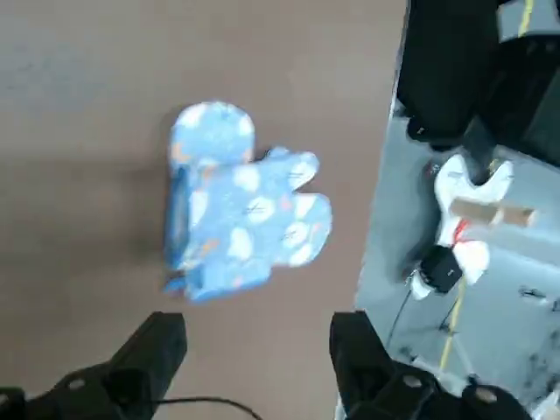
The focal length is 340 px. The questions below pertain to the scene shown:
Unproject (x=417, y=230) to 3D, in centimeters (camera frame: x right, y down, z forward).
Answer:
(82.4, 10.3, 205.9)

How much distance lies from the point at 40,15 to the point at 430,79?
3.590 feet

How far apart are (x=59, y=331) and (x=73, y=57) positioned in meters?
0.31

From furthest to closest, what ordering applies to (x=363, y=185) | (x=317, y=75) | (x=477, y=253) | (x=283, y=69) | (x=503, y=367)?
(x=503, y=367) > (x=477, y=253) > (x=363, y=185) > (x=317, y=75) > (x=283, y=69)

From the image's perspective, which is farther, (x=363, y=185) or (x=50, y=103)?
(x=363, y=185)

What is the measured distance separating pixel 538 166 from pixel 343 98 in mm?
2788

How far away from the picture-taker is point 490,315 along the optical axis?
119.87 inches

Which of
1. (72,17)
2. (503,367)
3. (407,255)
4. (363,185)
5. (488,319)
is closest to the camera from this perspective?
(72,17)

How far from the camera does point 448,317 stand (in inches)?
102.44

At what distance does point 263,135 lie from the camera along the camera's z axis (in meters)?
0.47

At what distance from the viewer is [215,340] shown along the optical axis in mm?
523

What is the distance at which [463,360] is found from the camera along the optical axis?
94.26 inches

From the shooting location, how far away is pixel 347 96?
53.7 centimetres

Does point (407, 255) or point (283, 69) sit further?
point (407, 255)

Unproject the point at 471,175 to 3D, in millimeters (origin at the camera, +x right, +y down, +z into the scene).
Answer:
(1189, -241, 2121)

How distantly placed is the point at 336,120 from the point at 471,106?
99.7 centimetres

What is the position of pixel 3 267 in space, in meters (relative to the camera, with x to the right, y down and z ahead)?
(-0.292, 0.056, 0.351)

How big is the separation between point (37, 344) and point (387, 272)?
6.147 feet

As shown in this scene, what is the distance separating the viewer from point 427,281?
1978 millimetres

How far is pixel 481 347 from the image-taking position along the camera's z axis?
123.31 inches

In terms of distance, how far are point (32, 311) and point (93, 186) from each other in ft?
0.51

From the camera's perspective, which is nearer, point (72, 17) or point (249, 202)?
point (72, 17)

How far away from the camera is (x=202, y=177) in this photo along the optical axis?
399mm
